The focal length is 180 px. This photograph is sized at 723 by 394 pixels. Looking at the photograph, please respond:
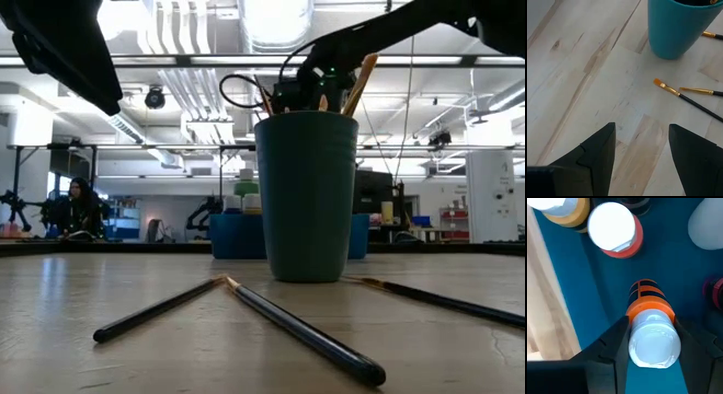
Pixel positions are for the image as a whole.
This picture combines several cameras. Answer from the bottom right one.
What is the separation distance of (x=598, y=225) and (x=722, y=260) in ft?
0.494

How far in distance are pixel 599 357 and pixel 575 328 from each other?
9.8 centimetres

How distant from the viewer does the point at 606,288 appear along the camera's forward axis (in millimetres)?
213

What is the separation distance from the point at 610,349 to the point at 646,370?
0.581ft

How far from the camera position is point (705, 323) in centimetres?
18.3

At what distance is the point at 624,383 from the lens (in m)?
0.082

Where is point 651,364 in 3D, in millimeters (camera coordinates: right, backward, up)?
(13, -88, -35)

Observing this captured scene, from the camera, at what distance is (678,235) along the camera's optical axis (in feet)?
0.626

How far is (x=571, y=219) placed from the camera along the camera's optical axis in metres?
0.128

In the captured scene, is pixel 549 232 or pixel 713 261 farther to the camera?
pixel 713 261

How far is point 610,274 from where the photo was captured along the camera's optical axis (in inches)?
8.27

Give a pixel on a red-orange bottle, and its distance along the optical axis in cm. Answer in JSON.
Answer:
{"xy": [614, 229], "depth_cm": 10.2}

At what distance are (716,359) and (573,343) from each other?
0.204 meters

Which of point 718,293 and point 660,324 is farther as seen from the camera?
point 718,293

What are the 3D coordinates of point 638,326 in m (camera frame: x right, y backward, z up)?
(0.007, -0.089, -0.015)

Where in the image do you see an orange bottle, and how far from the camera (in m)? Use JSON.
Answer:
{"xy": [649, 324], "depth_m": 0.086}

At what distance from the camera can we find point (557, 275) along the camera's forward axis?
0.484ft

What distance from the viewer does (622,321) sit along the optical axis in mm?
96

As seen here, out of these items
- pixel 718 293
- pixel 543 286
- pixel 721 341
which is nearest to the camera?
pixel 721 341
